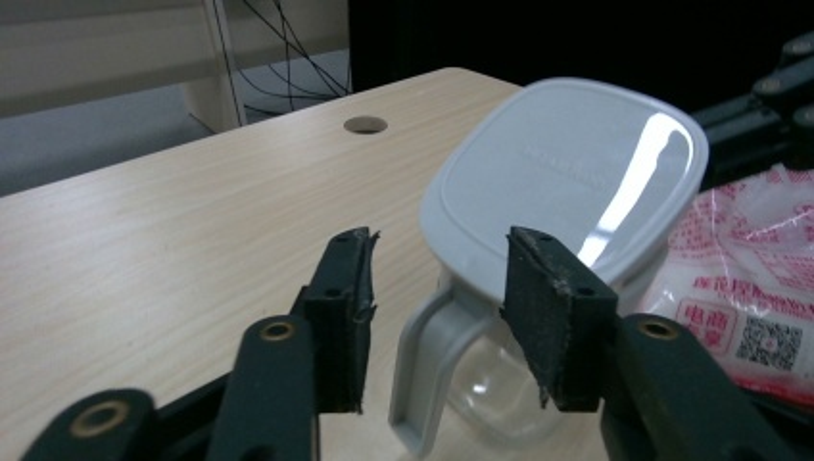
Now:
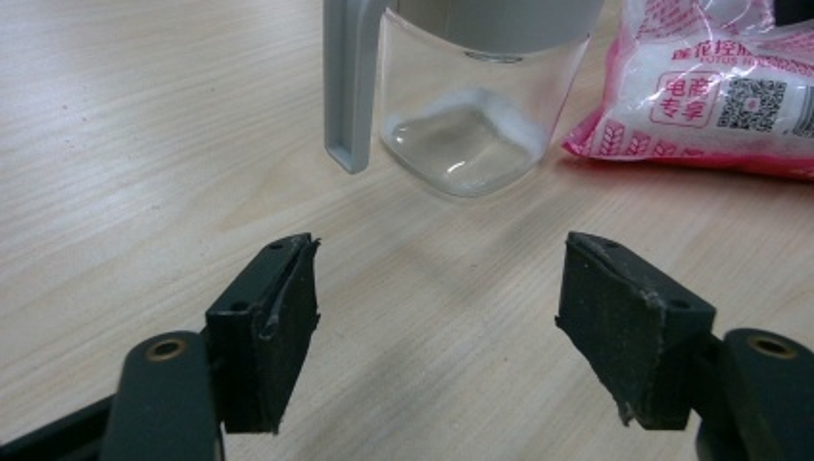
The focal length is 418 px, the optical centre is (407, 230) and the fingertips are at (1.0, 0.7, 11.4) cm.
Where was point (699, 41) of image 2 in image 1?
[718, 274]
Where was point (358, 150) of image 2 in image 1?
[427, 437]
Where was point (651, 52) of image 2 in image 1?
[677, 272]
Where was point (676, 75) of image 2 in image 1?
[696, 303]
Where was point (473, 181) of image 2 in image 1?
[522, 427]
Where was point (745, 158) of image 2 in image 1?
[770, 390]
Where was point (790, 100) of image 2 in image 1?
[806, 346]
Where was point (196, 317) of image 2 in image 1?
out of view
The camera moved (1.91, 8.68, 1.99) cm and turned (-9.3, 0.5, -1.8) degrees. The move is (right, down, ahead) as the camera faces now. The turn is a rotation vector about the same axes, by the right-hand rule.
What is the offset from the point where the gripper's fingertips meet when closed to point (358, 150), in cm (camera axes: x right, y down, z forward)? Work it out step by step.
In image 1: (427, 437)
Lens distortion: small
Without the rotation = (427, 437) rotated by (9.3, -0.5, 1.8) degrees = (417, 359)
Shift in y = 359 - 150 = 209 px
Pixels from centre = 359 - 230 = 129 px
Depth = (focal length · move down - pixels from centre · move ahead) / shift = (418 · 8.68 - 129 · 1.99) / 209 = (3628.24 - 256.71) / 209 = 3371.53 / 209 = 16.1 cm
Right of the camera = (x - centre x) · depth / focal length = (358 - 407) · 16.1 / 418 = -1.9 cm
Down from the camera = (y - centre y) · depth / focal length = (150 - 230) · 16.1 / 418 = -3.1 cm
Offset = (right, down, depth) - fingertips = (-1.9, -3.1, 16.1) - (1.0, 0.7, 11.4) = (-2.9, -3.8, 4.7) cm
Between the fingers? no
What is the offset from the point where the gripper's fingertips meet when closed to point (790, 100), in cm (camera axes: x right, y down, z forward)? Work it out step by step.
In image 1: (806, 346)
Lens distortion: small
Without the rotation = (806, 346) rotated by (9.3, -0.5, 1.8) degrees = (784, 287)
Shift in y = 287 - 100 = 187 px
Pixels from centre = 287 - 230 = 57 px
Depth = (focal length · move down - pixels from centre · move ahead) / shift = (418 · 8.68 - 57 · 1.99) / 187 = (3628.24 - 113.43) / 187 = 3514.81 / 187 = 18.8 cm
Right of the camera ≈ 17.4 cm
Down from the camera ≈ -5.9 cm
Offset = (right, down, depth) - fingertips = (17.4, -5.9, 18.8) - (1.0, 0.7, 11.4) = (16.4, -6.6, 7.4) cm
Between the fingers? no
